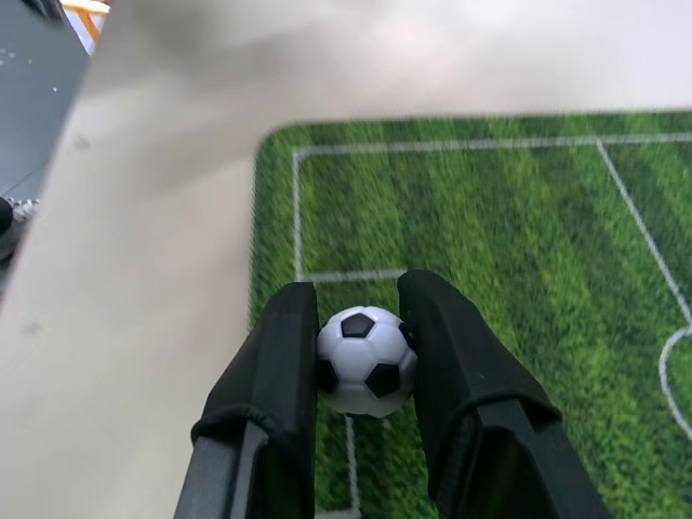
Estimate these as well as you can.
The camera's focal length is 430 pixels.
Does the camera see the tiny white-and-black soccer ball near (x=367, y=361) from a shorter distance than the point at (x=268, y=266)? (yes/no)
Yes.
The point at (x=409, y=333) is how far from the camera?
Approx. 8.6 cm.
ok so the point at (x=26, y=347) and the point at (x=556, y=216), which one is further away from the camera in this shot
The point at (x=556, y=216).
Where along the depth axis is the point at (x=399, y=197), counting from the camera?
Approx. 14.5 cm.
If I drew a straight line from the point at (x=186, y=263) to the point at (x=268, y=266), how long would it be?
Approx. 2.6 cm.
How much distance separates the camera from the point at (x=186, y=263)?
Approx. 13.2 cm.
